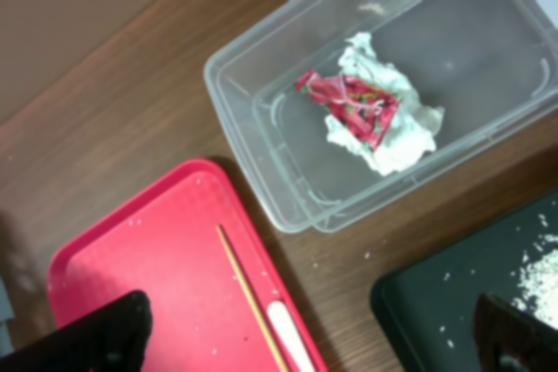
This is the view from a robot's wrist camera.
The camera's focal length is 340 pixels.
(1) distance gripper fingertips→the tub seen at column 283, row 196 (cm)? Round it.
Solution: 23 cm.
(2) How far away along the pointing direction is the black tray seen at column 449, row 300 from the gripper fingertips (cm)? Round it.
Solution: 18 cm.
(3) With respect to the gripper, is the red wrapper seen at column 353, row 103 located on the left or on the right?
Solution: Right.
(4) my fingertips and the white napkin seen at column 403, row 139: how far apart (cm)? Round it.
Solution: 25 cm.
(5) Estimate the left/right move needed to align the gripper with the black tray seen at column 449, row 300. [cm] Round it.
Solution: 14 cm right.
